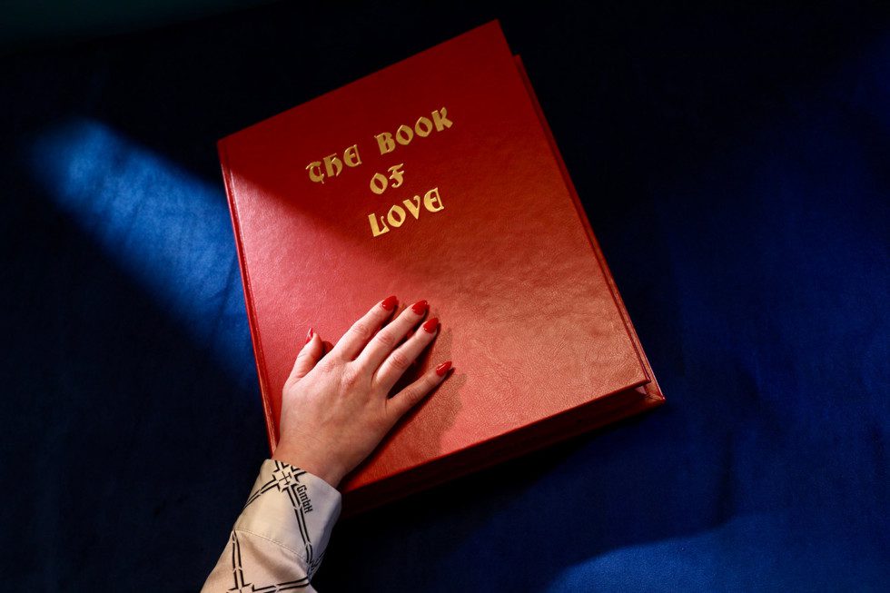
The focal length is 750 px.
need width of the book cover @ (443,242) About 31.1 centimeters.
